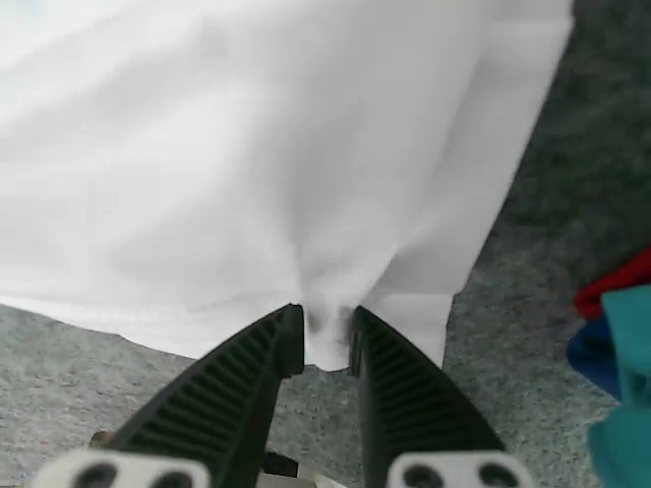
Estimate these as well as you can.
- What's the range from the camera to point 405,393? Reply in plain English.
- Point 405,393 appears at a camera distance of 9.5 centimetres.
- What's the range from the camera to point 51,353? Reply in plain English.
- Point 51,353 appears at a camera distance of 17.0 centimetres.
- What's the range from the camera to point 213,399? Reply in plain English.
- Point 213,399 appears at a camera distance of 9.2 centimetres.
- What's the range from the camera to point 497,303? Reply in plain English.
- Point 497,303 appears at a camera distance of 12.7 centimetres.
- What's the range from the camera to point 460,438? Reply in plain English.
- Point 460,438 appears at a camera distance of 8.5 centimetres.
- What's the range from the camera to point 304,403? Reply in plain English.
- Point 304,403 appears at a camera distance of 17.7 centimetres.
